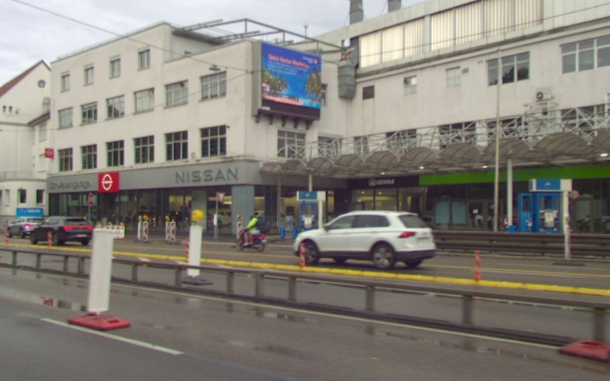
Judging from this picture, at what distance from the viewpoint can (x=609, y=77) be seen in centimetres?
3355

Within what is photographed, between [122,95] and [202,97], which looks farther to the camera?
[122,95]

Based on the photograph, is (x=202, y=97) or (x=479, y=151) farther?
(x=202, y=97)

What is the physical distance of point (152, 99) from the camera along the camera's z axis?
53.8 m

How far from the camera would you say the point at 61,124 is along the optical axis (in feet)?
187

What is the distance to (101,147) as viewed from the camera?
5058 centimetres

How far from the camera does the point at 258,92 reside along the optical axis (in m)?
39.5

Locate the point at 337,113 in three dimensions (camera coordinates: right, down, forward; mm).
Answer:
(2532, -5974, 46202)

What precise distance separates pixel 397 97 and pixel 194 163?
52.8 ft

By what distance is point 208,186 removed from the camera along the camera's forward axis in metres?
41.5

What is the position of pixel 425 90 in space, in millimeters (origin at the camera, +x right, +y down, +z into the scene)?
(8737, -7066, 42191)

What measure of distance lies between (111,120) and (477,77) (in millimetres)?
30613

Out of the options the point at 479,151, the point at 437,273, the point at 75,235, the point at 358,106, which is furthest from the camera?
the point at 358,106

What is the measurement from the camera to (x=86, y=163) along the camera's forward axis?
171 feet

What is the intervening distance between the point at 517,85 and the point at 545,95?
2184 mm

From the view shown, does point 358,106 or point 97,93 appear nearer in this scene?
point 358,106

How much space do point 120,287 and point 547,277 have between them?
33.5 feet

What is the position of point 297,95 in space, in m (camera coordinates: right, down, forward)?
(-0.61, -6.74, 41.66)

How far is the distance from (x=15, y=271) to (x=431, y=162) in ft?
79.8

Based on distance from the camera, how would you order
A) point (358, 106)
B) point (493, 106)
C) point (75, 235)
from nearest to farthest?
point (75, 235) < point (493, 106) < point (358, 106)

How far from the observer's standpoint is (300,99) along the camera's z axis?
4196 cm

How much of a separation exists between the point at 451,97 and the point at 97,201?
31.6m

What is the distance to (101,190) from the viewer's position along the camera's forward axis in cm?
4980
